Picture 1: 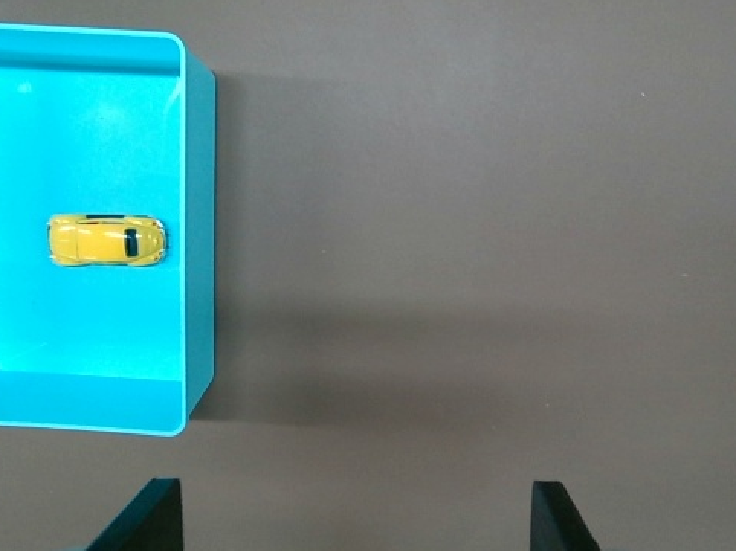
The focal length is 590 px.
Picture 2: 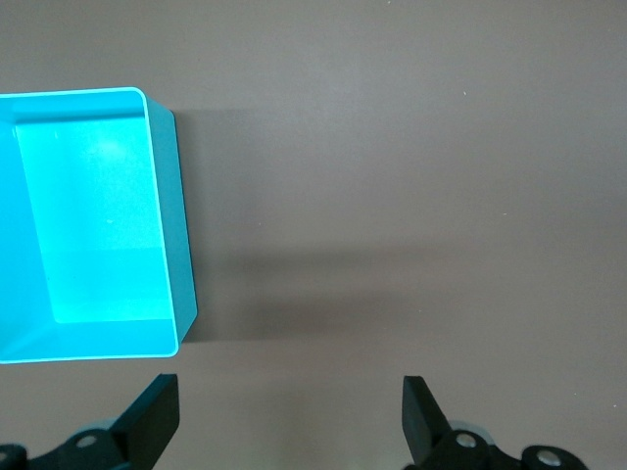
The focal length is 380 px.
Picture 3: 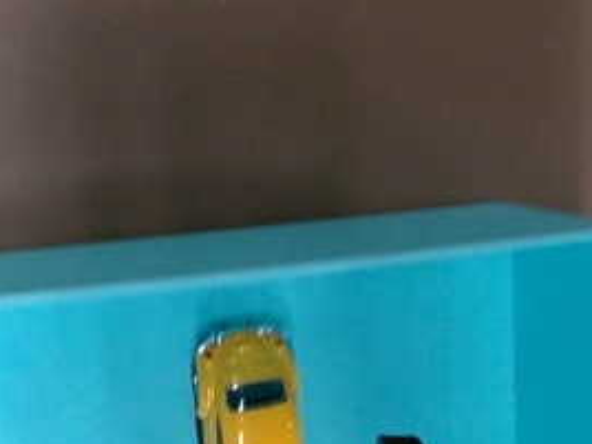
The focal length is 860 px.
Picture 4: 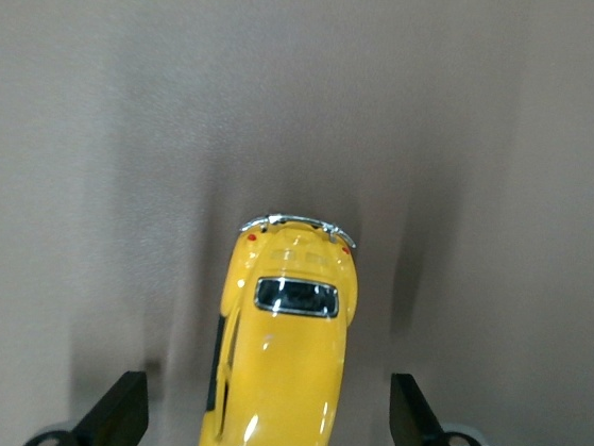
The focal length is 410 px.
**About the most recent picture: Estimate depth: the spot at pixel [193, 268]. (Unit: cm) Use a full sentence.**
Relative to the camera, the spot at pixel [193, 268] sits at a depth of 15.3cm.

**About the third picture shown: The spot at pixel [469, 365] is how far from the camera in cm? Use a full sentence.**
Measured from the camera, the spot at pixel [469, 365] is 44.0cm away.

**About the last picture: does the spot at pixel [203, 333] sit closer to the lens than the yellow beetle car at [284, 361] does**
no

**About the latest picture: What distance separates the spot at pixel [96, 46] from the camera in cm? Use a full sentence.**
From where the picture was taken, the spot at pixel [96, 46] is about 14.2cm away.

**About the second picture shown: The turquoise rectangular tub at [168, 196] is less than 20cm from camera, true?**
no

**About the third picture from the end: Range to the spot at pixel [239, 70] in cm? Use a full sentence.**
The spot at pixel [239, 70] sits 50.3cm from the camera.

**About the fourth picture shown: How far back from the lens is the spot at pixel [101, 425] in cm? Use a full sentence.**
The spot at pixel [101, 425] lies at roughly 11.5cm from the camera.

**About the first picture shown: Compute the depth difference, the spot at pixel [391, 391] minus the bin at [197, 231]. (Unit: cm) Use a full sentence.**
The depth of the spot at pixel [391, 391] exceeds that of the bin at [197, 231] by 7.8cm.

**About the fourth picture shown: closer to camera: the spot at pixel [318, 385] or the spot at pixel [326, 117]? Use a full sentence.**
Between the spot at pixel [318, 385] and the spot at pixel [326, 117], the one that comes first in depth is the spot at pixel [318, 385].

